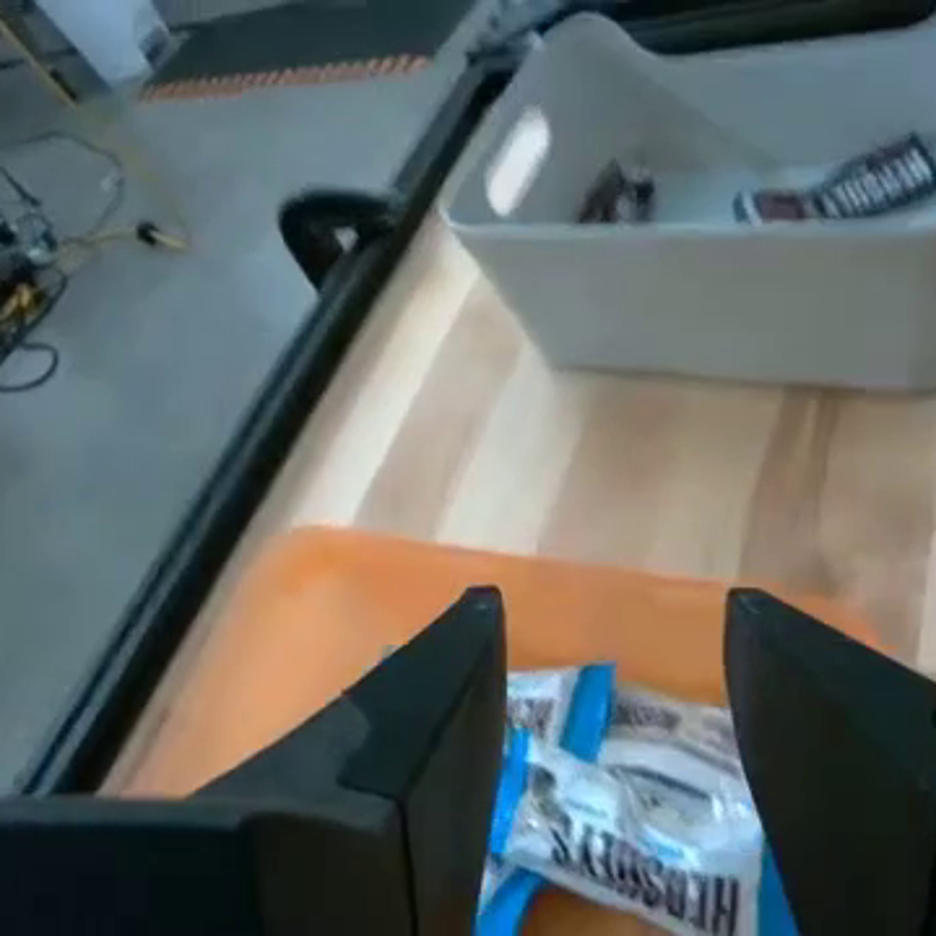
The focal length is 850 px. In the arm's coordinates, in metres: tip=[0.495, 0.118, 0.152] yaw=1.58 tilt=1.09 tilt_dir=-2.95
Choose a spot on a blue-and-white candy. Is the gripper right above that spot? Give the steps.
Blue-and-white candy: pixel (617, 830)
Spot straight below the gripper: (753, 870)
Offset right in the picture ≈ -0.032 m
Offset up in the picture ≈ 0.014 m
Picture right, in the arm's axes = (cos(yaw), sin(yaw)) = (cos(1.58), sin(1.58)) = (-0.009, 1.000)
Picture up, in the arm's axes = (-sin(yaw), cos(yaw)) = (-1.000, -0.009)
Move = offset right · picture right + offset up · picture up = -0.032 · (-0.009, 1.000) + 0.014 · (-1.000, -0.009) = (-0.014, -0.032) m
New position = tip + move = (0.495, 0.118) + (-0.014, -0.032) = (0.481, 0.086) m
Length of the move = √((-0.014)² + (-0.032)²) = 0.035 m
Lined up (within 0.02 m)? 0.035 ≥ 0.02, so no
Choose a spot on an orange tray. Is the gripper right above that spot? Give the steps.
Orange tray: pixel (326, 625)
Spot straight below the gripper: (753, 870)
Offset right in the picture ≈ -0.123 m
Offset up in the picture ≈ 0.086 m
Picture right, in the arm's axes = (cos(yaw), sin(yaw)) = (cos(1.58), sin(1.58)) = (-0.009, 1.000)
Picture up, in the arm's axes = (-sin(yaw), cos(yaw)) = (-1.000, -0.009)
Move = offset right · picture right + offset up · picture up = -0.123 · (-0.009, 1.000) + 0.086 · (-1.000, -0.009) = (-0.085, -0.124) m
New position = tip + move = (0.495, 0.118) + (-0.085, -0.124) = (0.410, -0.006) m
Length of the move = √((-0.085)² + (-0.124)²) = 0.150 m
Lined up (within 0.02 m)? 0.150 ≥ 0.02, so no
